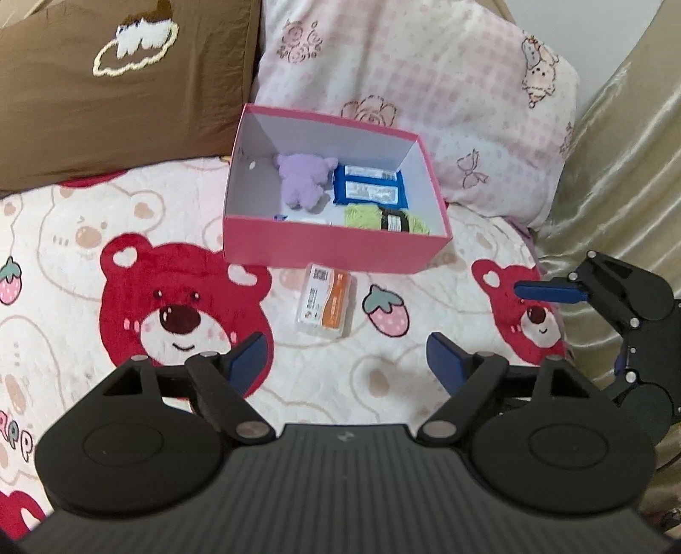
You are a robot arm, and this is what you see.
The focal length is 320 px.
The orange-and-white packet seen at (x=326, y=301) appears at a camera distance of 39cm.
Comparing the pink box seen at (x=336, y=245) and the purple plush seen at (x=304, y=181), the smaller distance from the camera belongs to the pink box.
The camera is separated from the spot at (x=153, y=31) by 31cm.
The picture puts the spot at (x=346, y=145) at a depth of 49cm.
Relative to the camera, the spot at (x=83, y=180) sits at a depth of 37cm.
